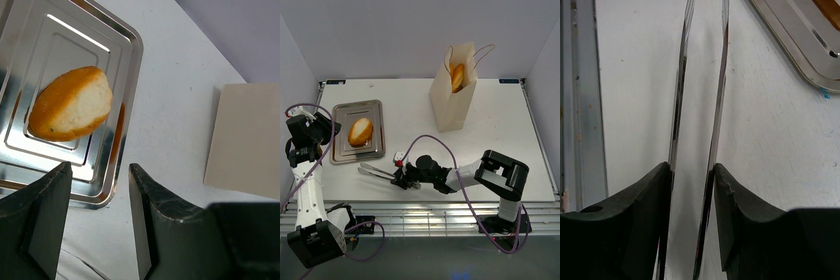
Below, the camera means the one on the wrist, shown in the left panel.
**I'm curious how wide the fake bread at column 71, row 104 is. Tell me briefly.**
Roughly 3.7 in.

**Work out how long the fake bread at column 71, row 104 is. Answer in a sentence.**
I'd say 5.3 in.

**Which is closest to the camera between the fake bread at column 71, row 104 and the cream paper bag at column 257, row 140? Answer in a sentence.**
The fake bread is in front.

